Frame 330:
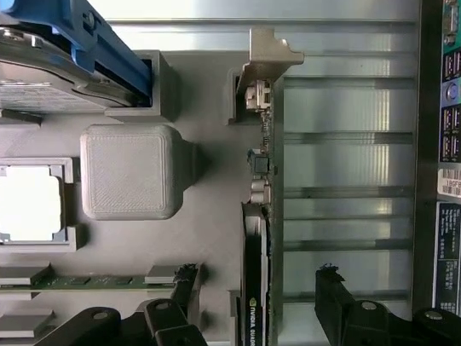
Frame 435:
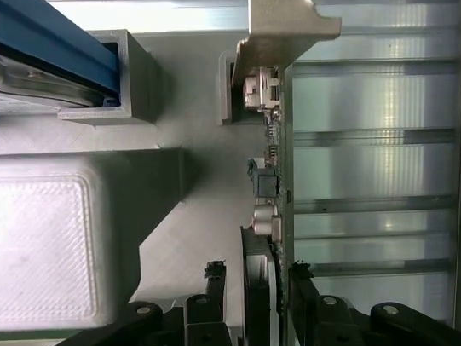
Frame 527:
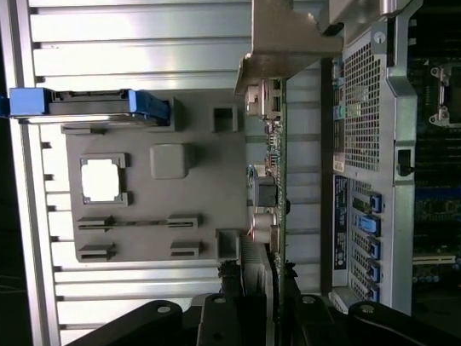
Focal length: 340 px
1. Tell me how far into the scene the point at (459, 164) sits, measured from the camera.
396 mm
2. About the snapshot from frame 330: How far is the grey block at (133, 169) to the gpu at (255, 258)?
89 mm
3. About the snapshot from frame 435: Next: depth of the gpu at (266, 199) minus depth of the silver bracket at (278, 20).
58 mm
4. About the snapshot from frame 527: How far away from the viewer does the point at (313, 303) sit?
108 mm
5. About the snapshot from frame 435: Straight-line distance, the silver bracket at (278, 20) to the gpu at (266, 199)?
71 mm
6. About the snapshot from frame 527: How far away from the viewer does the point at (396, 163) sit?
250 mm
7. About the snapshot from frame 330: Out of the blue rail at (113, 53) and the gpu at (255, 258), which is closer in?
the blue rail
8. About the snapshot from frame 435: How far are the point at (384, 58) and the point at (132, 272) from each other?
184 mm
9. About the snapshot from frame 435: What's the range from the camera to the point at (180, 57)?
187 mm
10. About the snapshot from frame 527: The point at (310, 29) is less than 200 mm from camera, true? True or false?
true
